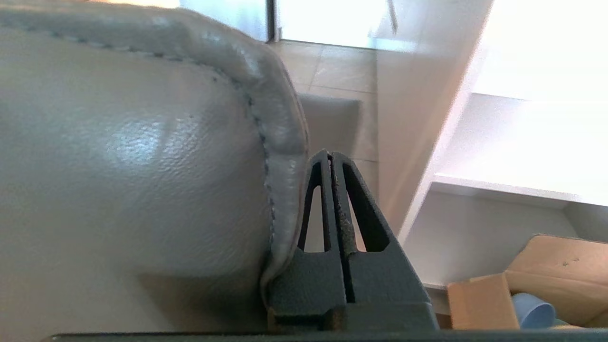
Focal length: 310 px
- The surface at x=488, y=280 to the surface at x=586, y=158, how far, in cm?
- About 30.0 cm, straight-line.
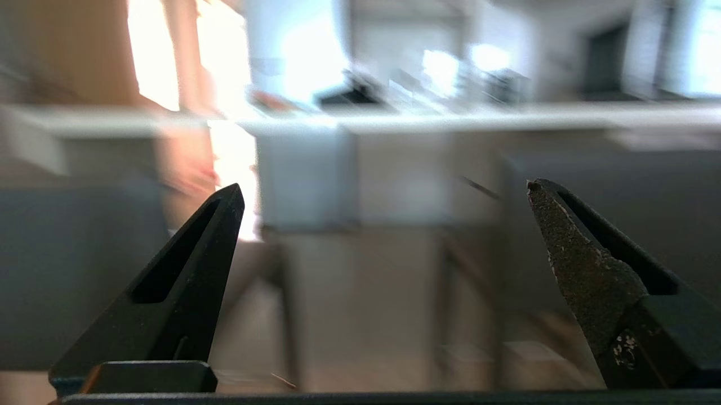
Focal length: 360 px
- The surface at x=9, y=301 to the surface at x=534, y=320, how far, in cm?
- About 70.8 cm, straight-line.
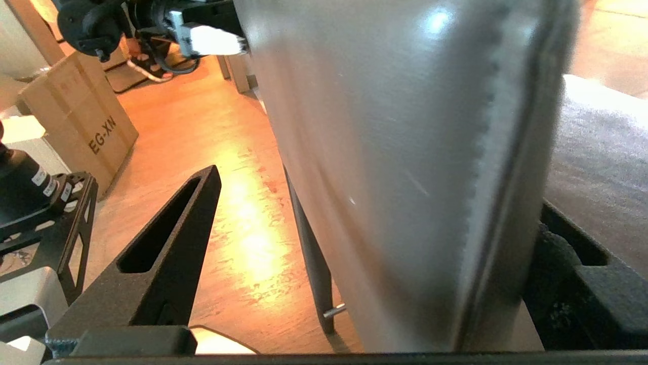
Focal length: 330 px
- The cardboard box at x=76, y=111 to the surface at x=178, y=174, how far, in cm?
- About 42.3 cm, straight-line.
